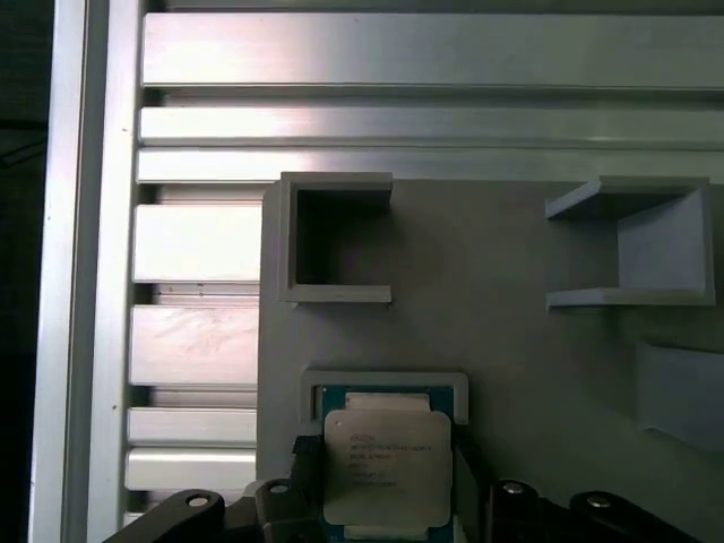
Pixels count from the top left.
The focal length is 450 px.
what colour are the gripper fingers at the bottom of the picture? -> black
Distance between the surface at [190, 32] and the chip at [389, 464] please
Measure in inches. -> 7.2
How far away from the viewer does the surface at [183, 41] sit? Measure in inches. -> 7.1
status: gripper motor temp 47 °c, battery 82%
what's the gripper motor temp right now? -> 47 °c
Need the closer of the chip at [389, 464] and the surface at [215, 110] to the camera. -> chip at [389, 464]
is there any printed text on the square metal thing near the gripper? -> yes, there are a few lines of small text on it.
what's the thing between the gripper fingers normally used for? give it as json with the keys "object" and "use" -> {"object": "computer processor", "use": "running programs and doing calculations in a computer"}
